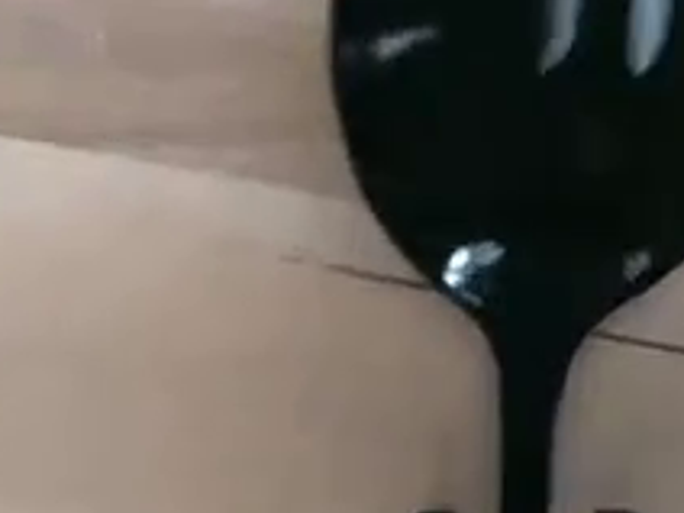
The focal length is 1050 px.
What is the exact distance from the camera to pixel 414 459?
0.347ft

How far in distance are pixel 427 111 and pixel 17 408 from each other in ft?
0.17

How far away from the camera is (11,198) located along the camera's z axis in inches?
4.06

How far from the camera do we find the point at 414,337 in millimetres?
103

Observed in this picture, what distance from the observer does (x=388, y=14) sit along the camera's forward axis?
0.09 m

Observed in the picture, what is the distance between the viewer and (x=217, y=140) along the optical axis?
0.10 metres

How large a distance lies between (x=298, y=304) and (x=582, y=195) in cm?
2.9

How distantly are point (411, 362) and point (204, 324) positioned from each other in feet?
0.07

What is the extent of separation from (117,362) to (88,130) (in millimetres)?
23

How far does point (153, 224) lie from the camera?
10.3 centimetres

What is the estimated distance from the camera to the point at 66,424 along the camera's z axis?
108mm

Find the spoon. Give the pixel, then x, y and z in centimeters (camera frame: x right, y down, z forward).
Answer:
(563, 75), at (1.9, -1.6, 9.3)

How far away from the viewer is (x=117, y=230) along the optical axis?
0.10 metres

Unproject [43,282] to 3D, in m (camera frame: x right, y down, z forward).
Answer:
(-0.029, 0.003, 0.105)

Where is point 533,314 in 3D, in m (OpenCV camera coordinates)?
(0.018, 0.006, 0.099)
